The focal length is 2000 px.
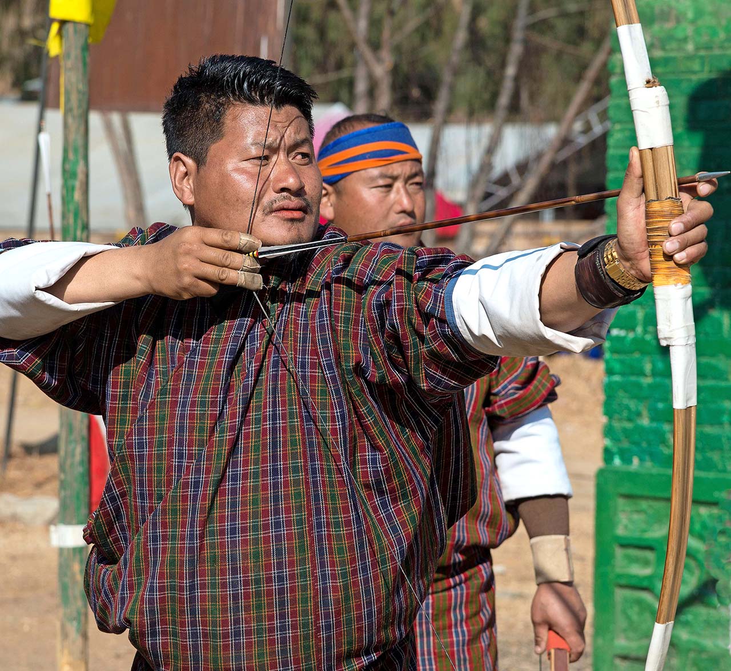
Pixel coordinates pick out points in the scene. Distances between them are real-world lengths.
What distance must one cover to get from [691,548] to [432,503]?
12.2 ft

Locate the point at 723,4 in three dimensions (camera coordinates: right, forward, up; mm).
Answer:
(1277, 7133, 1181)

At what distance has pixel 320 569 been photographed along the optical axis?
3.39m

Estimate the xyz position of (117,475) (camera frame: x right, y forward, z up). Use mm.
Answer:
(-449, 3633, -254)

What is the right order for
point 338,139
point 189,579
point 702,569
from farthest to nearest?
1. point 702,569
2. point 338,139
3. point 189,579

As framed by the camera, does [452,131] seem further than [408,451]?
Yes

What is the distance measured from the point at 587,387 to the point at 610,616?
1462 cm

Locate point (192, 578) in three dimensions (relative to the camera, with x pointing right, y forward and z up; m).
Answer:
(-0.29, 3.40, -0.41)

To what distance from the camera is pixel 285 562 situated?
11.1ft

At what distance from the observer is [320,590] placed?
338cm

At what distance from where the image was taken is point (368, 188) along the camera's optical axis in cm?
586

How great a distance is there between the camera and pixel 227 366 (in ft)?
11.6

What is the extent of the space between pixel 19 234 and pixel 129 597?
26.7m

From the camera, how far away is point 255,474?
3420 millimetres

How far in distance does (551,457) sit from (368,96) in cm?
1526

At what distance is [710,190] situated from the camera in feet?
9.20

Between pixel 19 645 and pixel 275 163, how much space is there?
6.44 meters

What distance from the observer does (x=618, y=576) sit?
7664 millimetres

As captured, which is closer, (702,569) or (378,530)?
(378,530)

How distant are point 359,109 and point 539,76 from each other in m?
2.25

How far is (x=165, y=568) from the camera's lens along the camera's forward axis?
3.42 metres

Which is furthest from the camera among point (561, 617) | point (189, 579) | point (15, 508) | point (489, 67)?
point (489, 67)

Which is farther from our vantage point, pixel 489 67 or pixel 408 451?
pixel 489 67
